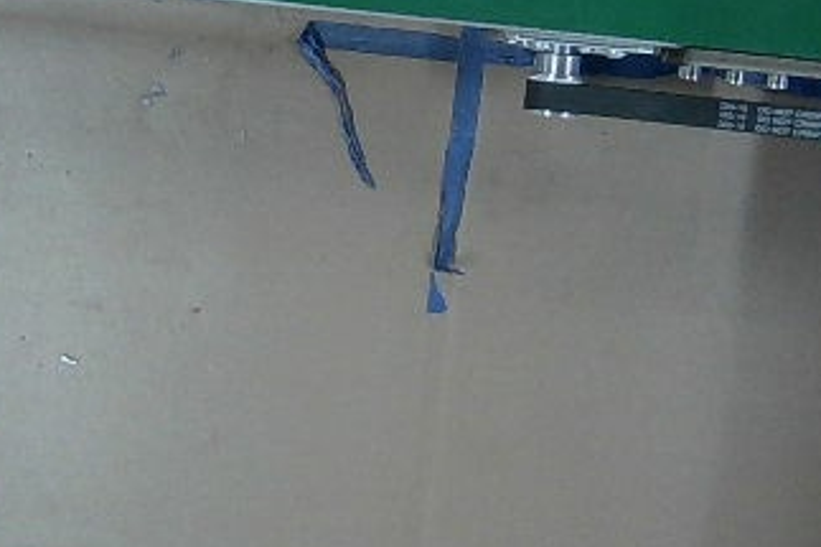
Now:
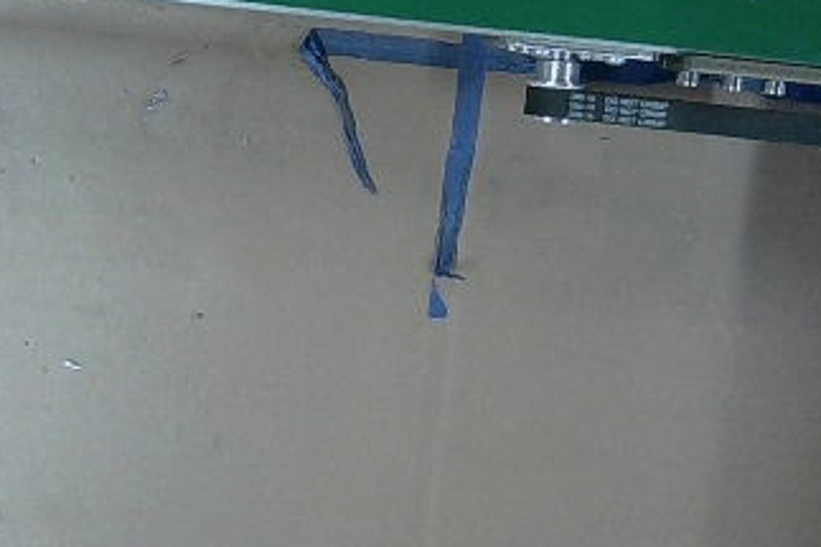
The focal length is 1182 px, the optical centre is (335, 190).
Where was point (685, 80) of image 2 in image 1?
[686, 74]
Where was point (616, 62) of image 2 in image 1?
[616, 56]
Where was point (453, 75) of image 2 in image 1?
[452, 68]
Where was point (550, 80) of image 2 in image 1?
[550, 73]
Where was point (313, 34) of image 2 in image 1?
[311, 27]
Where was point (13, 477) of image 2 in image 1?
[10, 472]
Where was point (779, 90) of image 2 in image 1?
[780, 84]
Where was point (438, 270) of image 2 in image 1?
[437, 265]
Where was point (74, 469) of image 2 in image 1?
[71, 464]
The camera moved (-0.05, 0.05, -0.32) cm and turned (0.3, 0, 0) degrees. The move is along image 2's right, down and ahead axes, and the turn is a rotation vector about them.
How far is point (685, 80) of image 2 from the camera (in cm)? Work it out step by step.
Same point in image 1: (686, 74)
Lens distortion: small
With the camera's turn undone = (686, 74) rotated by (-0.3, 0, 0) degrees = (686, 80)
Shift in x = 686 − 685 = 1 px, too small to triangulate
Estimated depth ≈ 38.7 cm
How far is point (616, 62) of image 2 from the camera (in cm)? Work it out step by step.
Same point in image 1: (616, 56)
Lens distortion: small
With the camera's turn undone = (616, 56) rotated by (-0.3, 0, 0) degrees = (616, 62)
Shift in x = 616 − 616 = 0 px, too small to triangulate
Estimated depth ≈ 39.7 cm
